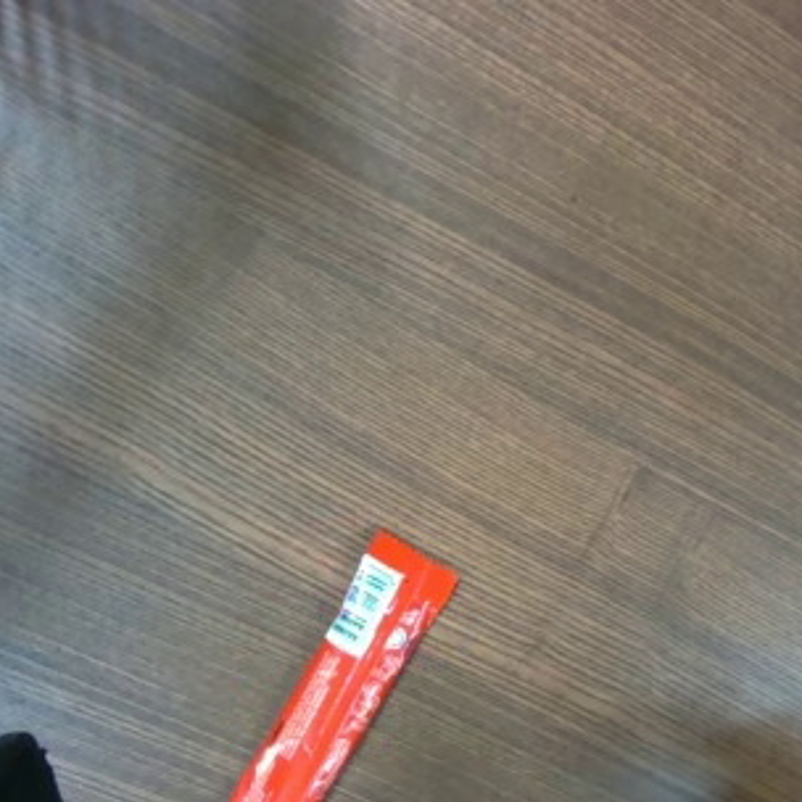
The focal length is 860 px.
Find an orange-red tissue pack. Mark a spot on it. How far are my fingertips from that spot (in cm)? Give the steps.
Where the fingertips would meet: at (475, 780), depth: about 9.5 cm
Orange-red tissue pack: at (404, 584), depth: about 31.4 cm
Ahead = object depth - fingertip depth = 31.4 - 9.5 = 21.9 cm
Right of the fingertips: about -2.8 cm
Down from the fingertips: about 0.5 cm
Straight-line distance = sqrt(ahead^2 + right^2 + down^2) = sqrt(21.9^2 + (-2.8)^2 + 0.5^2) = 22.1 cm
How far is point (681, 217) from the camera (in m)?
0.34
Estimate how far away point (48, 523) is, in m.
0.29
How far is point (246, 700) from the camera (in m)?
0.30
